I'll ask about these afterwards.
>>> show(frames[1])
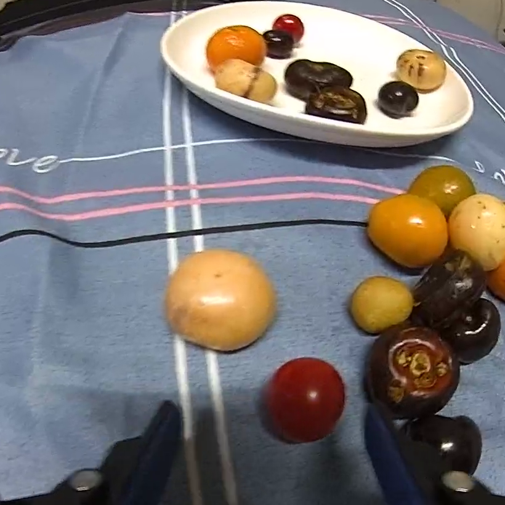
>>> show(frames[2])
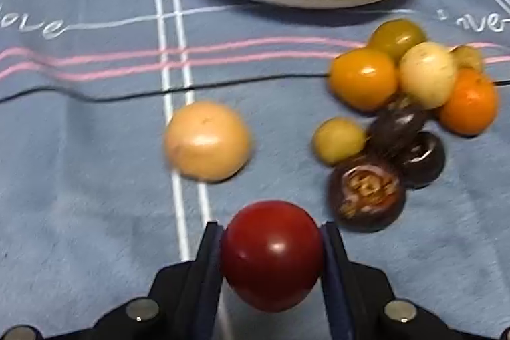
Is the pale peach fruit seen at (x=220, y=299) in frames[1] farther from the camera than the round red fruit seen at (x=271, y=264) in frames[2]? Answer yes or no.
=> Yes
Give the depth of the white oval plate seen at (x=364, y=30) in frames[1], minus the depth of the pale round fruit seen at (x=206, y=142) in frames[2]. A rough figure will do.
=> 4 inches
